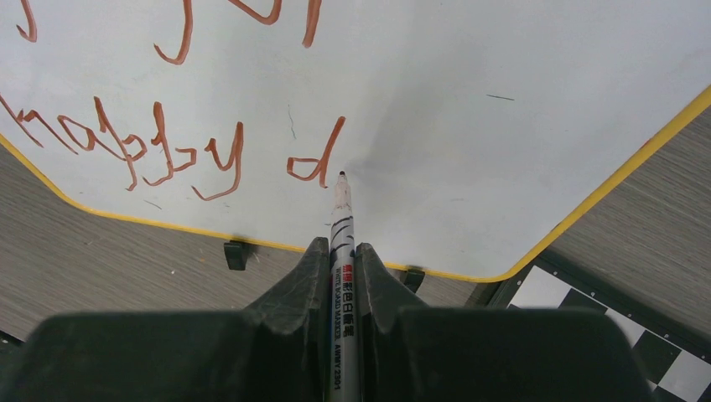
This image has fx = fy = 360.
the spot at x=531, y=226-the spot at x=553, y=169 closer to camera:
spot at x=553, y=169
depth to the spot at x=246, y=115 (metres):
0.17
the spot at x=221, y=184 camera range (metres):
0.23
